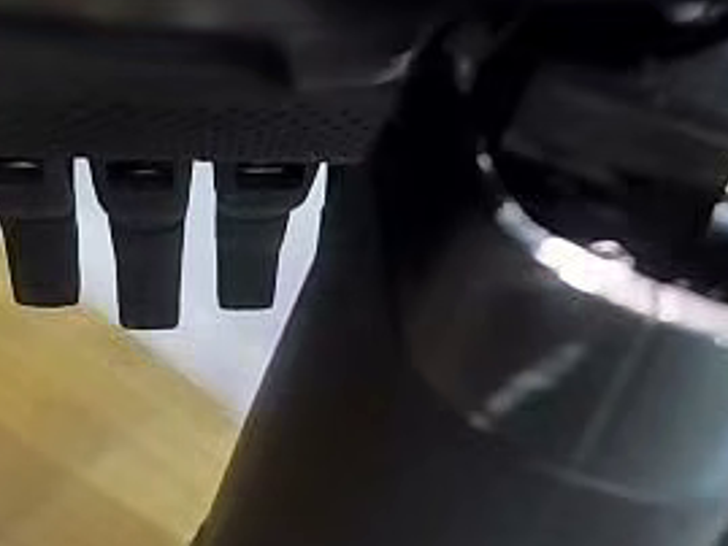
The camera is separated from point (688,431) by 2.2 inches.
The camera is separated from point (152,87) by 2.3 inches.
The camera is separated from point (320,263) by 2.6 inches.
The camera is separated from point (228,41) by 2.1 inches.
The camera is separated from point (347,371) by 2.4 inches.
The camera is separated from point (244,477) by 2.8 inches.
